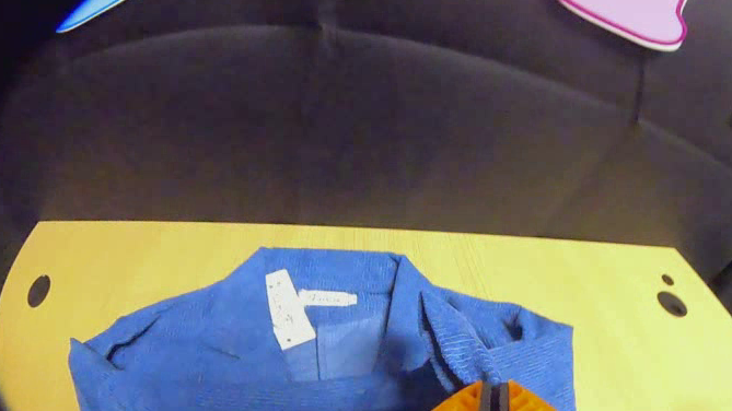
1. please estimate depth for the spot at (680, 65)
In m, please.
0.222
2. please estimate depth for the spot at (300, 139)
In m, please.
0.325
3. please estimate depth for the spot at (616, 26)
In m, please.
0.213
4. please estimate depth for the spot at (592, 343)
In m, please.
0.266
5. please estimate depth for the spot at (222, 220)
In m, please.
0.387
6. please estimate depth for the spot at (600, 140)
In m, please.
0.297
